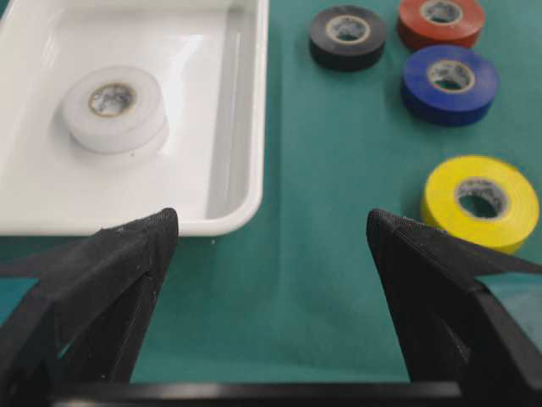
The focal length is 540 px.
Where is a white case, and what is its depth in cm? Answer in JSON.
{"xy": [246, 127], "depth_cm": 38.8}
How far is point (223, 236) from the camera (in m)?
0.371
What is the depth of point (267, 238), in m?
0.370
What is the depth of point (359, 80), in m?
0.454
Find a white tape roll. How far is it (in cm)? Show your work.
Position in the image: (114, 109)
Endpoints: (66, 124), (161, 96)
Span in pixels = √((161 - 66)² + (124 - 96)²) = 99 px
Physical span ≈ 7.4 cm
Distance from the camera = focal length × physical span / span in pixels = 540 × 7.4 / 99 = 40.4 cm
